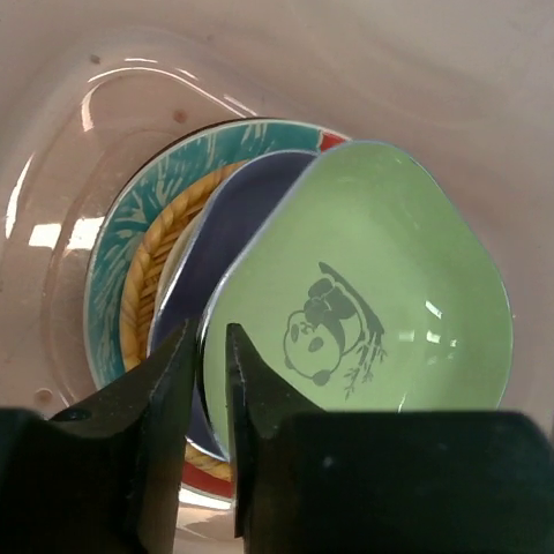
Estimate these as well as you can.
The green plate at (367, 300) closer than 10 cm to the fingertips? yes
